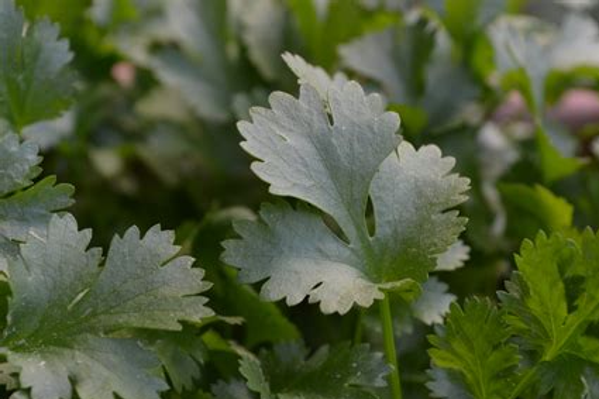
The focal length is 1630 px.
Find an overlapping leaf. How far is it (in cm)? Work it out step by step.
Position in the image: (340, 185)
Endpoints: (292, 61), (379, 298)
Size in pixels = √((379 − 292)² + (298 − 61)²) = 252 px
Actual size ≈ 4.6 cm
Distance from the camera = focal length × actual size ÷ size in pixels = 1630 × 4.6 ÷ 252 = 29.8 cm
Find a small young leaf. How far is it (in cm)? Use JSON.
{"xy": [582, 312], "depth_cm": 28.8}
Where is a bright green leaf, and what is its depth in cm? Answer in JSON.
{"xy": [474, 361], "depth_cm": 29.1}
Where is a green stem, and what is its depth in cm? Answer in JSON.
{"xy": [515, 395], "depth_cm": 29.3}
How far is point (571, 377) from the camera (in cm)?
29.1
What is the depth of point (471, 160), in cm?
38.3
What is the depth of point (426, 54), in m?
0.387
